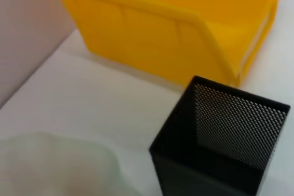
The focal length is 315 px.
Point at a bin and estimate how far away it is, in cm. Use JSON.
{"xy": [171, 31], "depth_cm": 29.1}
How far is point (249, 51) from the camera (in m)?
0.35
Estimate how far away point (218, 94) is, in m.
0.23
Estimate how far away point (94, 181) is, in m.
0.30
